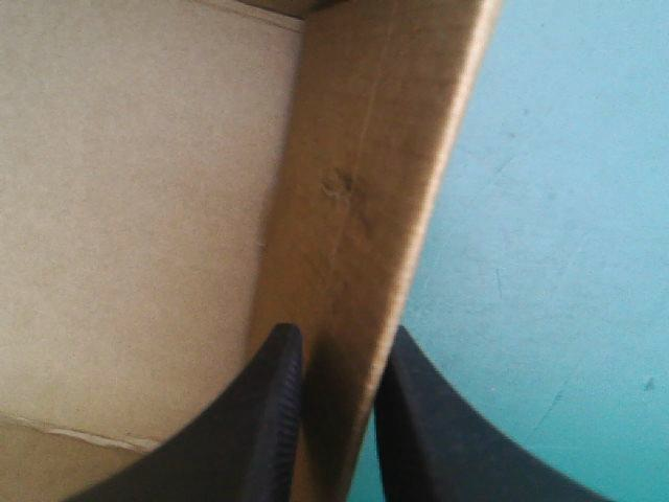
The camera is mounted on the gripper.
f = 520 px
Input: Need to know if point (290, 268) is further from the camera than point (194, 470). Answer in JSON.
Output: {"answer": true}
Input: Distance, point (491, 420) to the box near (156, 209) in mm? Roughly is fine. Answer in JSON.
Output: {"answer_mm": 156}
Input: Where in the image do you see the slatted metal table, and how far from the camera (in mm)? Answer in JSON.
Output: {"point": null, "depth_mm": null}
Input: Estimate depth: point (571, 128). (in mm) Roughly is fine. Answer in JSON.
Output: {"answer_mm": 196}
